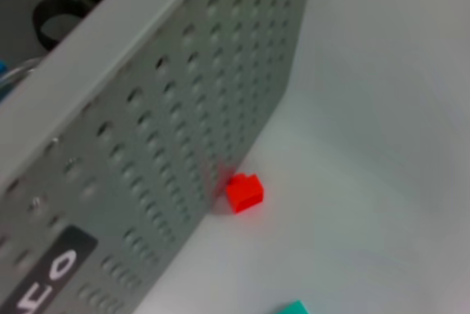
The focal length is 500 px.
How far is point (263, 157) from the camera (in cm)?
24.3
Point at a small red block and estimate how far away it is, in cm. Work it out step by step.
Pixel: (244, 191)
Edge pixels: (228, 198), (260, 183)
Apparent size = √((260 - 228)² + (198 - 183)²) = 35 px
Physical size ≈ 1.6 cm
Depth = focal length · physical size / apparent size = 500 · 1.6 / 35 = 22.9 cm
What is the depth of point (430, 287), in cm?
22.4
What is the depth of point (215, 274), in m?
0.223
